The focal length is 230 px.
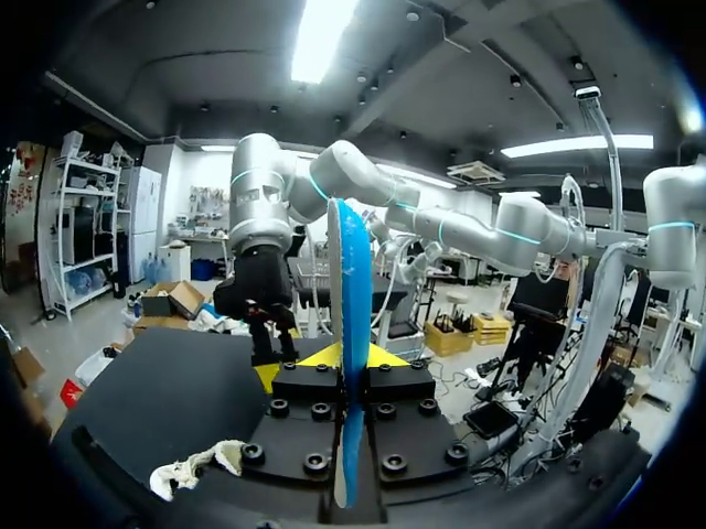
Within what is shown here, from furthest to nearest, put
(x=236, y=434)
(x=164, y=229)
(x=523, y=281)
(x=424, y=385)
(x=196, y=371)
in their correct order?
1. (x=164, y=229)
2. (x=523, y=281)
3. (x=196, y=371)
4. (x=236, y=434)
5. (x=424, y=385)

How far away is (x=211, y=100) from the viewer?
9.564 feet

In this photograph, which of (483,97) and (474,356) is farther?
(483,97)

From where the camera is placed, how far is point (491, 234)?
0.47m

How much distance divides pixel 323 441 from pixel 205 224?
16.658ft

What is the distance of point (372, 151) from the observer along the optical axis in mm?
4488

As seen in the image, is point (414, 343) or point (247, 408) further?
point (414, 343)

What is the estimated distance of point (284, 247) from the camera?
332mm

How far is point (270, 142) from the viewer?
0.37 m

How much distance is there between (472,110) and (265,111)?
379.7 cm

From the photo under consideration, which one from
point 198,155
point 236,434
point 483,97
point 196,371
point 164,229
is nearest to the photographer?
point 236,434

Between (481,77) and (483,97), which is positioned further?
(483,97)

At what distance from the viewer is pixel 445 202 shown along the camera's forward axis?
5787 mm

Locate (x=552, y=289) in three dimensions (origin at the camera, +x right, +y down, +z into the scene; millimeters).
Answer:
(1156, 182, 1000)

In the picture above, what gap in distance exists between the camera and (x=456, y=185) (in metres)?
5.47

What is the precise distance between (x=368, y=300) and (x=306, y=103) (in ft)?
14.53

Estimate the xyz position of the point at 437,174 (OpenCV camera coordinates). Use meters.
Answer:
(1.942, -1.985, 5.040)

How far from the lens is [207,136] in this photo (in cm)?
342.5

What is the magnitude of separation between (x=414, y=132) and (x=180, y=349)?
5.13m

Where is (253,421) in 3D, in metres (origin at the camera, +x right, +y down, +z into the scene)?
(-0.192, 0.308, 0.329)

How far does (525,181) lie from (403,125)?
2952mm

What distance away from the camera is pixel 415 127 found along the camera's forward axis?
13.360ft

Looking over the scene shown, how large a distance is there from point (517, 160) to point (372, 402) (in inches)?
214.45
